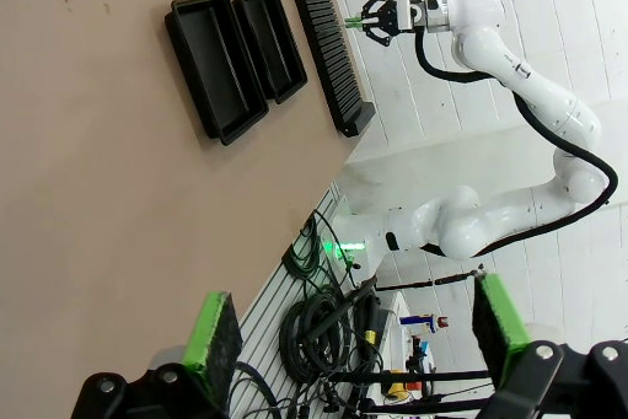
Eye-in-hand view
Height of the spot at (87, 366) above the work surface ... 0 mm
